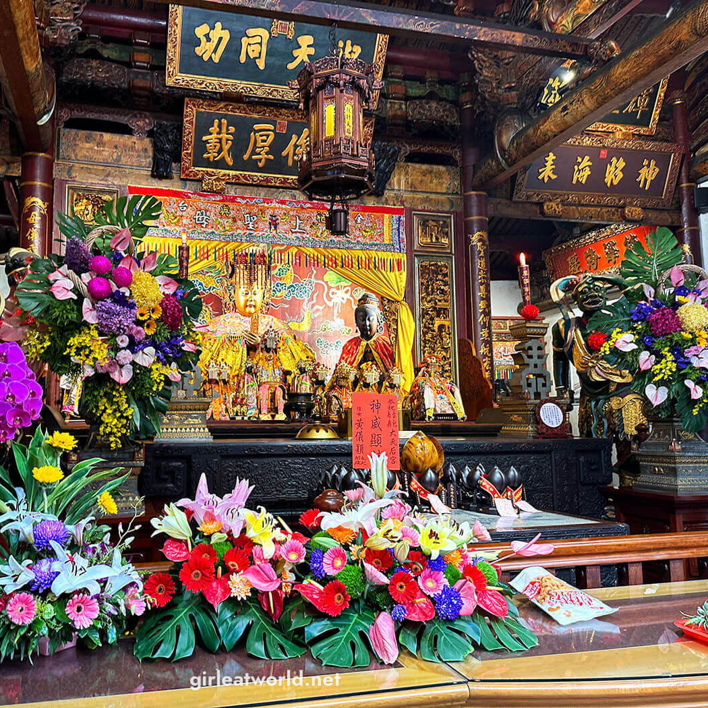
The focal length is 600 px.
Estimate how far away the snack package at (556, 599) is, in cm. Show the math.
Opposite edges: (522, 569), (604, 615)
True span ≈ 18.5 cm
Span in the image = √((604 − 522)² + (615 − 569)²) = 94 px
Depth = focal length × true span / span in the image = 600 × 18.5 / 94 = 118.1 cm
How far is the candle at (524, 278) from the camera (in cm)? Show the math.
Opposite edges: (522, 252), (526, 305)
True span ≈ 35.2 cm
Span in the image = √((526 − 522)² + (305 − 252)²) = 53 px
Depth = focal length × true span / span in the image = 600 × 35.2 / 53 = 398.5 cm
